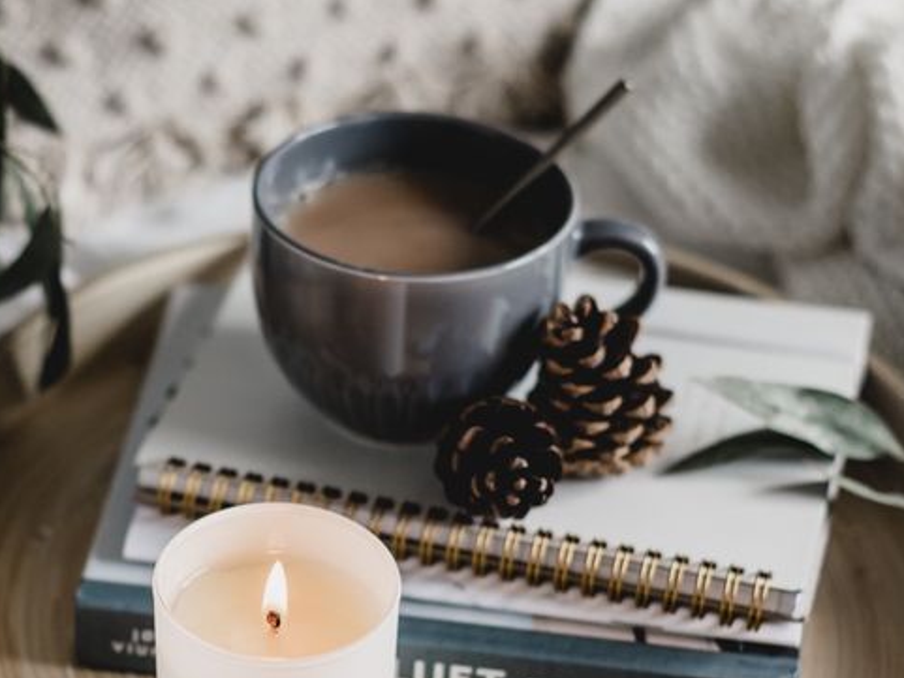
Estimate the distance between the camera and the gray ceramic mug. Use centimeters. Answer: 92.8
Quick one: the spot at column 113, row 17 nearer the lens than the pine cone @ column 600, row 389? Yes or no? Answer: No.
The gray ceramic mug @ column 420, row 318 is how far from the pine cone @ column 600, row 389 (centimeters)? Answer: 6.8
